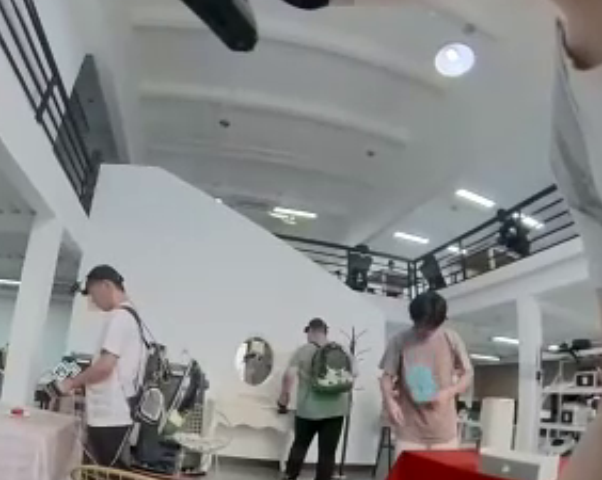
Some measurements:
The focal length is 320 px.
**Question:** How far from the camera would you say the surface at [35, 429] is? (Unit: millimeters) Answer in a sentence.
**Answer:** The z-distance from the camera to the surface at [35, 429] is 811 mm.

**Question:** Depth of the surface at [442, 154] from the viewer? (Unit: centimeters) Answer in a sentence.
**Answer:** The camera sees the surface at [442, 154] at a depth of 713.5 cm.

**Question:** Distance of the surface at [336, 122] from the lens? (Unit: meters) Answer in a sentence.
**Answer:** The surface at [336, 122] sits 6.392 m from the camera.

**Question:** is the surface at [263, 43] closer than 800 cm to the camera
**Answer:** Yes.

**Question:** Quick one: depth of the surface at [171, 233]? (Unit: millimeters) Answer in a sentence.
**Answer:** The surface at [171, 233] sits 3721 mm from the camera.

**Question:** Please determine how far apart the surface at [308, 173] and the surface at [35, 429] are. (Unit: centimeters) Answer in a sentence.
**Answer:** The actual distance between the surface at [308, 173] and the surface at [35, 429] is close to 708.7 cm.

